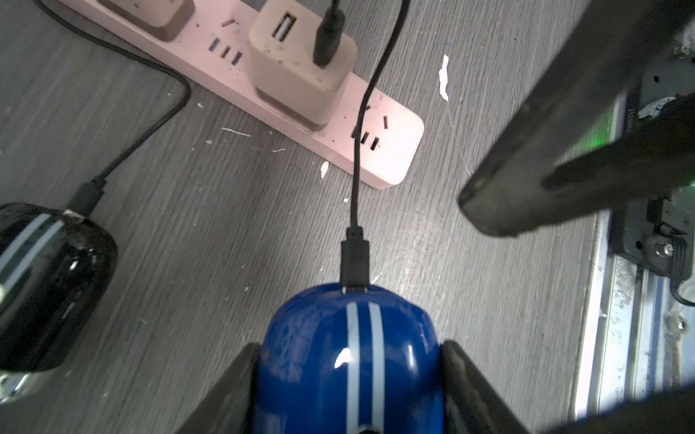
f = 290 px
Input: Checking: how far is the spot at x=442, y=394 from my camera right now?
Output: 0.078 metres.
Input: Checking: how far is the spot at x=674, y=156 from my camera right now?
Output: 0.053 metres.
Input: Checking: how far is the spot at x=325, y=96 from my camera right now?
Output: 0.125 metres.
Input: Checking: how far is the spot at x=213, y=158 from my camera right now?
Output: 0.166 metres.
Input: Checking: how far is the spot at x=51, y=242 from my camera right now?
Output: 0.120 metres.
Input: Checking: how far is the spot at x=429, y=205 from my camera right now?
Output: 0.197 metres.
